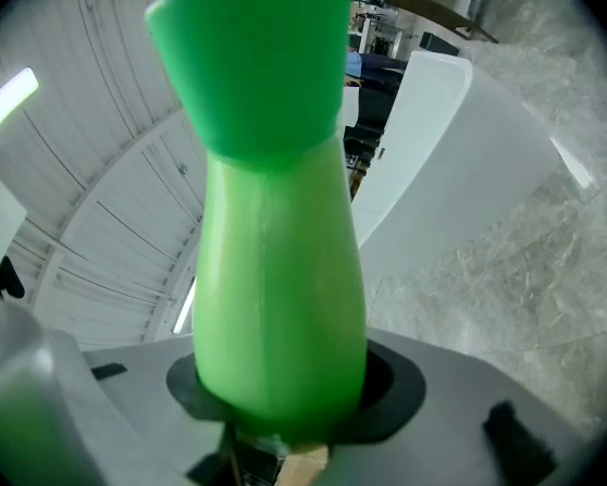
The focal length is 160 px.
Input: How much larger is the depth of pixel 184,160 than that of pixel 425,254 in m? Format: JSON
Output: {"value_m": 0.90}
Input: How much larger is the depth of pixel 191,271 than that of pixel 185,119 in m? Format: JSON
Output: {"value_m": 1.05}
Input: How much larger is the depth of pixel 368,185 than that of pixel 369,252 in m? Format: JSON
Output: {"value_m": 0.25}
